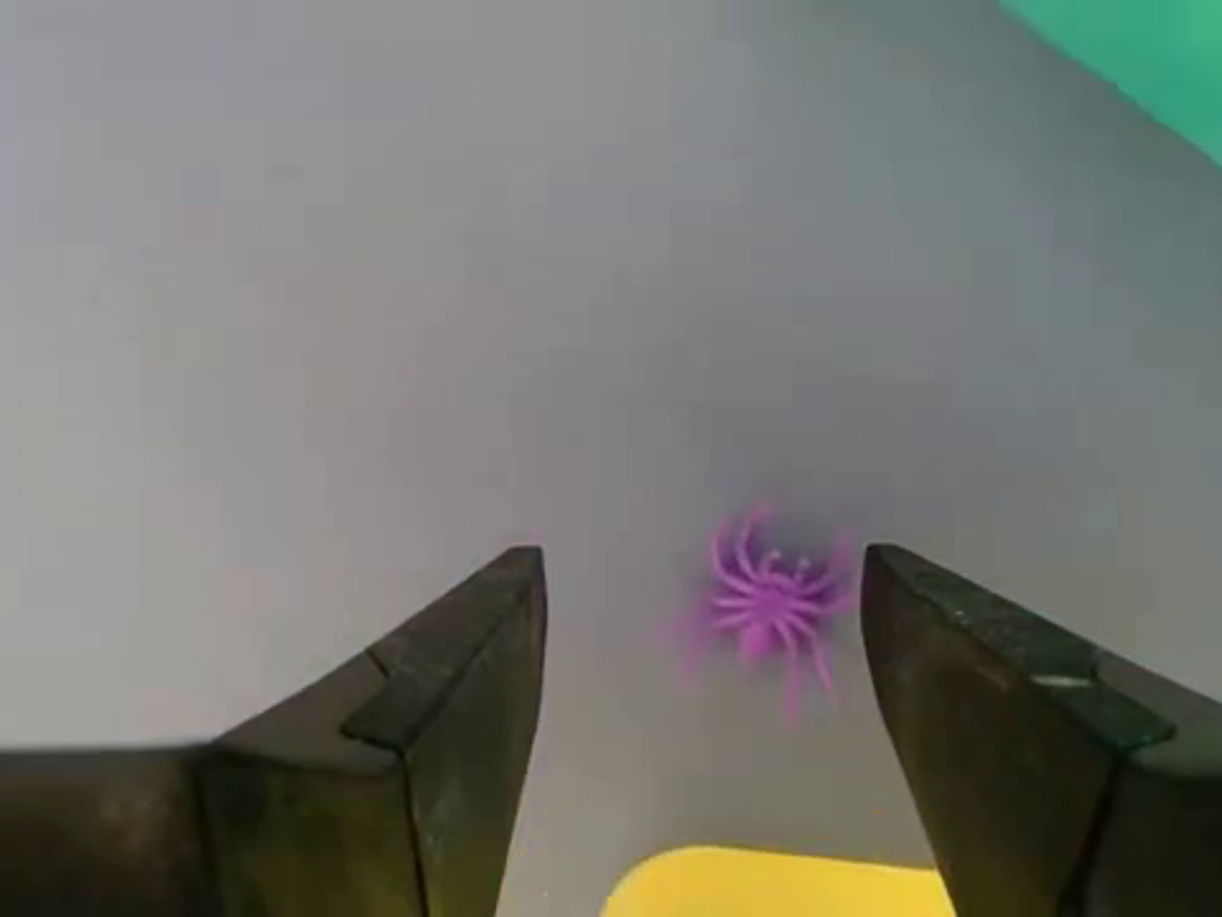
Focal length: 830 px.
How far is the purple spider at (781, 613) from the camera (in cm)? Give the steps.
Real size: about 1.9 cm
Edge pixels: (706, 600), (826, 622)
Size in the image = sqrt((826 - 706)^2 + (622 - 600)^2) = 122 px
Depth = focal length * real size / size in the image = 830 * 1.9 / 122 = 12.9 cm
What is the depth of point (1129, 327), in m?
0.118
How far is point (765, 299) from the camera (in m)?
0.125
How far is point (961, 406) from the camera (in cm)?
12.4
